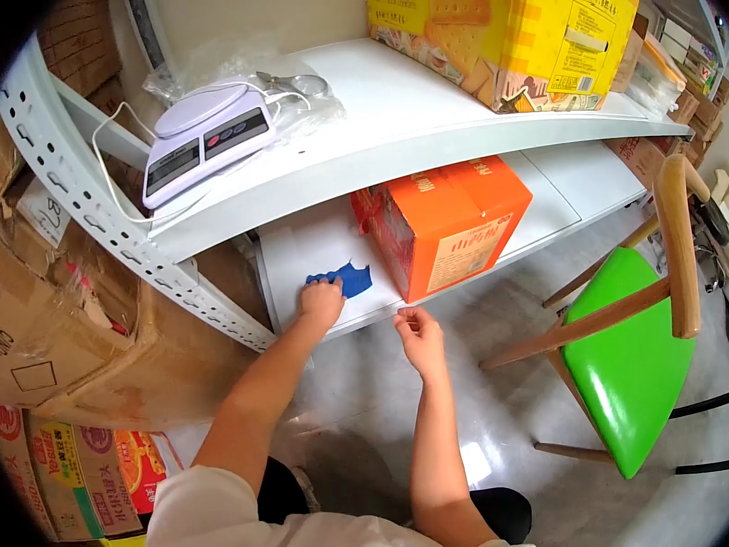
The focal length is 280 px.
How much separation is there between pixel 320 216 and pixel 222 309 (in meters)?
0.423

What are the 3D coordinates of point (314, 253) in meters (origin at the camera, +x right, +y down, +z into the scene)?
(-0.124, -0.050, 0.686)

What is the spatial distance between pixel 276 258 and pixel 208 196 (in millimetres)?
476

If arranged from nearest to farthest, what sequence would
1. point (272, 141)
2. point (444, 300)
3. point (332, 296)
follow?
point (272, 141) → point (332, 296) → point (444, 300)

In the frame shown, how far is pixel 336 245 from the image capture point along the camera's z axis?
0.688 m

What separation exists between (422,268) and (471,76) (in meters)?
0.312

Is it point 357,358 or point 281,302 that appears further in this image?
point 357,358

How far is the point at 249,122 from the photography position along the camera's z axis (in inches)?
9.07

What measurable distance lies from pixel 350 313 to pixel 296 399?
384mm

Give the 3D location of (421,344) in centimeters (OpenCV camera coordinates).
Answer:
(8.5, 10.6, 40.3)

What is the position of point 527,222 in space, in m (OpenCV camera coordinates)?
(0.473, -0.150, 0.709)

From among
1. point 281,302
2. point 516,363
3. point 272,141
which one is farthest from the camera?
point 516,363

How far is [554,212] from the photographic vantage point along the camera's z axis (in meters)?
0.712

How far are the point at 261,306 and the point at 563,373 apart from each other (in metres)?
0.747

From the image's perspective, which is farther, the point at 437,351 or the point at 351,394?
the point at 351,394

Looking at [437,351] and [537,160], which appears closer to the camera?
[437,351]

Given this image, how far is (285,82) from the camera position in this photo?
11.92 inches

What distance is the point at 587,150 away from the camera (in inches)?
30.77

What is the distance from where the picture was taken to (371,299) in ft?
1.987

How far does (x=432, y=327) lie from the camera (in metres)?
0.416

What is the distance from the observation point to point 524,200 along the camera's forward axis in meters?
0.403

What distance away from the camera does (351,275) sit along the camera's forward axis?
0.643 m

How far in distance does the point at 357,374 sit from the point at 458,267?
0.459m
